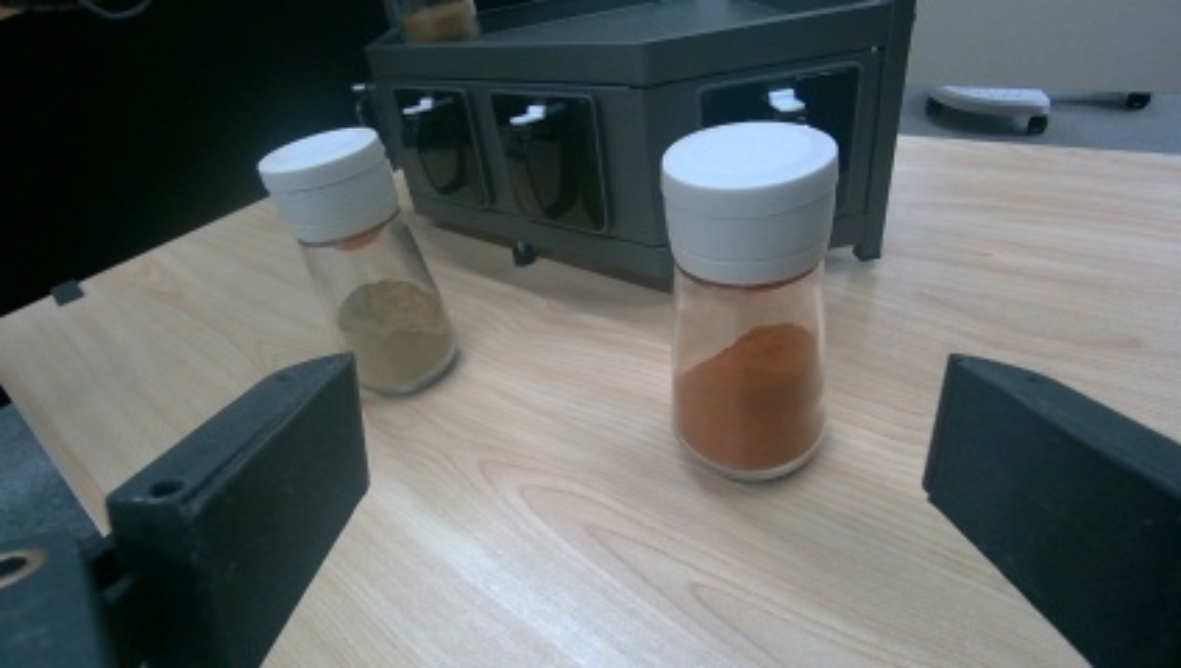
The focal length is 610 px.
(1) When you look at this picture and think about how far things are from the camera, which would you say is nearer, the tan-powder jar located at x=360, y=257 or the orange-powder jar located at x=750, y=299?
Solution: The closer one is the orange-powder jar.
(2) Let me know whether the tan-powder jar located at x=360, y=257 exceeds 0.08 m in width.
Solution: no
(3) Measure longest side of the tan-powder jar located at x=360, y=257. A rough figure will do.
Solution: About 14 cm, I think.
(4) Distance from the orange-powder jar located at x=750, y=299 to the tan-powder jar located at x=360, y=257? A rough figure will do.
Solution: They're about 20 cm apart.
